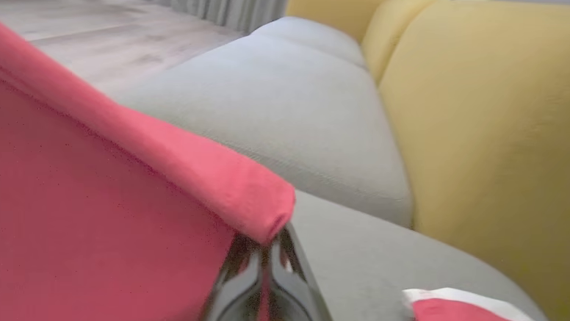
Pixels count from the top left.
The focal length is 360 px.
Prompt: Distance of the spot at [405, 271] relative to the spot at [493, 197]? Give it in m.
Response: ~0.249 m

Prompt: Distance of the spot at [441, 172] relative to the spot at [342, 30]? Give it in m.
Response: ~2.191 m

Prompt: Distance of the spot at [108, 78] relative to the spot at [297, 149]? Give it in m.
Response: ~1.287 m

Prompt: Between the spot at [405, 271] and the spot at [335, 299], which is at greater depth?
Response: The spot at [405, 271]

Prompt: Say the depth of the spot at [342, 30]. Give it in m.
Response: ~2.611 m

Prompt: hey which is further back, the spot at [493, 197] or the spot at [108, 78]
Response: The spot at [108, 78]

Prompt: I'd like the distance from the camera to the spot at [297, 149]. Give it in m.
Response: ~0.593 m

